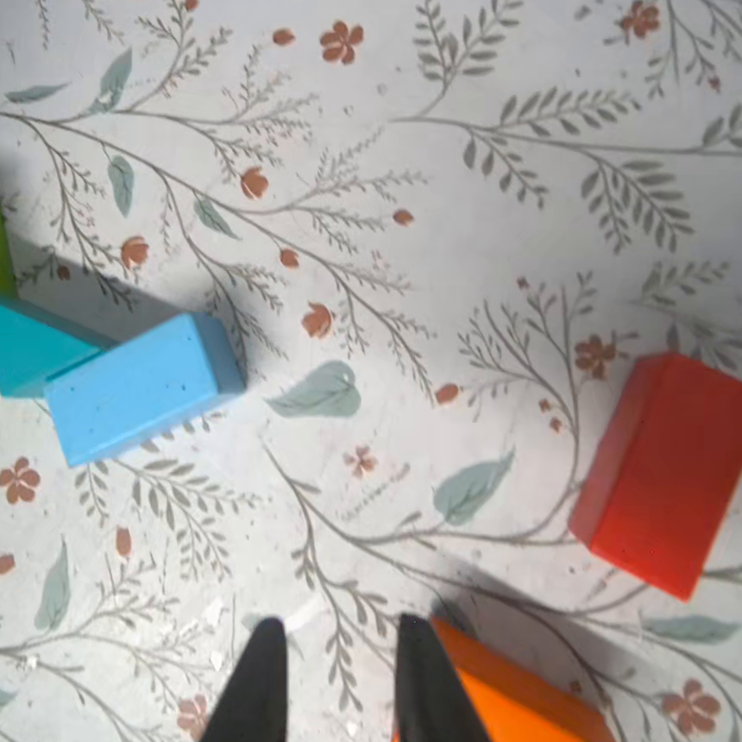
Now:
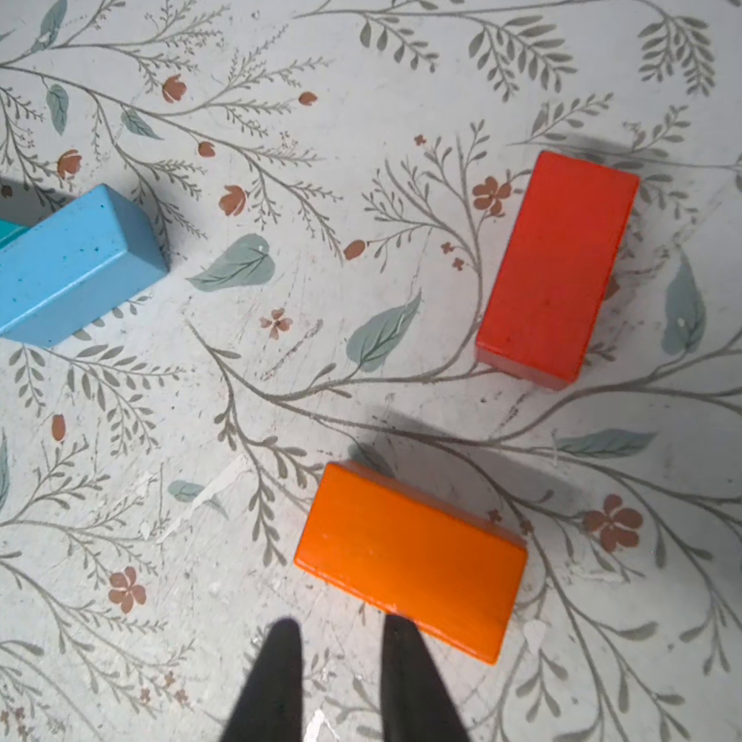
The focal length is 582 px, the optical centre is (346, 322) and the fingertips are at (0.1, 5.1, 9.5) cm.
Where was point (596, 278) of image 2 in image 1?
[720, 496]
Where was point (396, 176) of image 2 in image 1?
[495, 319]
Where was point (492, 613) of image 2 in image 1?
out of view
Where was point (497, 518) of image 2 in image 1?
[577, 690]
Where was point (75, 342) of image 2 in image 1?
[142, 453]
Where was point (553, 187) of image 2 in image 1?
[682, 393]
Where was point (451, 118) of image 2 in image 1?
[557, 264]
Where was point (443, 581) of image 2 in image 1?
out of view
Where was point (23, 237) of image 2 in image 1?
[101, 361]
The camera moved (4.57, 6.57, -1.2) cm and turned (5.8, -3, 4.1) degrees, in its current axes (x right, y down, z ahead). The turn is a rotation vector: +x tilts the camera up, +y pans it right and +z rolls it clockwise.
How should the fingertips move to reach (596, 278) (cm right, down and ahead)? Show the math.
Same point in image 1: (720, 496)
Lens distortion: small
With the camera's turn undone = (720, 496) rotated by (-5.8, 3, -4.1) degrees = (794, 540)
Shift in y = 540 - 278 = 262 px
Pixels from centre = 540 - 322 = 218 px
Depth = (focal length * move down - pixels from centre * move ahead) / shift = (582 * 6.57 - 218 * (-1.2)) / 262 = (3823.74 - (-261.6)) / 262 = 4085.34 / 262 = 15.6 cm
Right of the camera = (x - centre x) * depth / focal length = (596 - 346) * 15.6 / 582 = 6.7 cm
Down from the camera = (y - centre y) * depth / focal length = (278 - 322) * 15.6 / 582 = -1.2 cm
Offset = (right, down, depth) - fingertips = (6.7, -1.2, 15.6) - (0.1, 5.1, 9.5) = (6.6, -6.3, 6.1) cm
Would closing now pinch that exact spot? no
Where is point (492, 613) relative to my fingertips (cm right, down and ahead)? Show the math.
Same point in image 1: out of view, so can't triangulate
Depth ~ 15.3 cm
Right of the camera ~ 3.9 cm
Down from the camera ~ 7.1 cm
Offset = (right, down, depth) - fingertips = (3.9, 7.1, 15.3) - (0.1, 5.1, 9.5) = (3.8, 2.0, 5.8) cm
Would closing now pinch that exact spot? no
